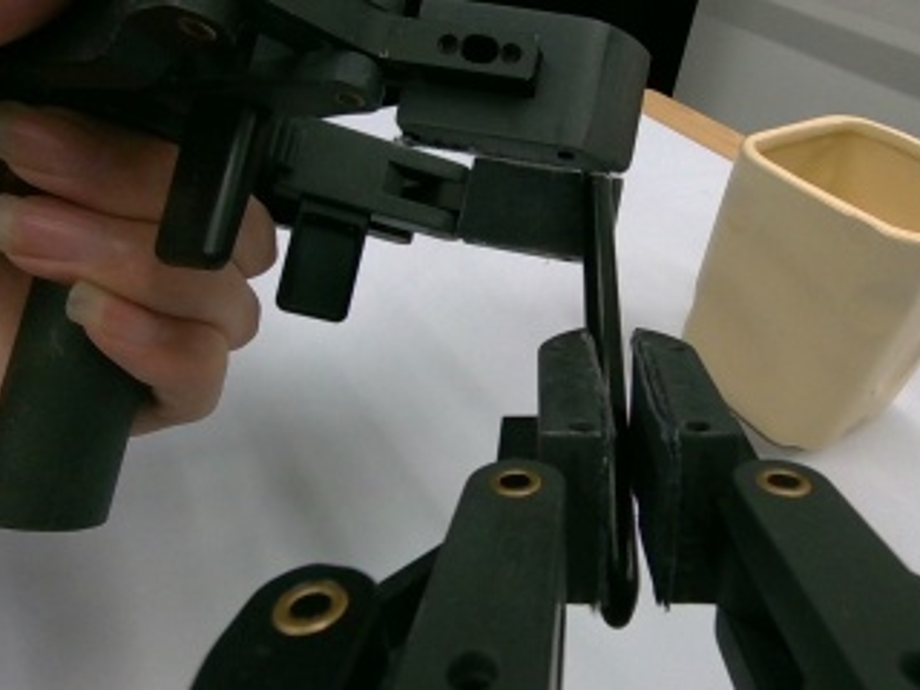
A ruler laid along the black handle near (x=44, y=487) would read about 44 millimetres.
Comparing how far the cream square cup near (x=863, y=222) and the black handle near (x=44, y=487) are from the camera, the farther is the cream square cup.
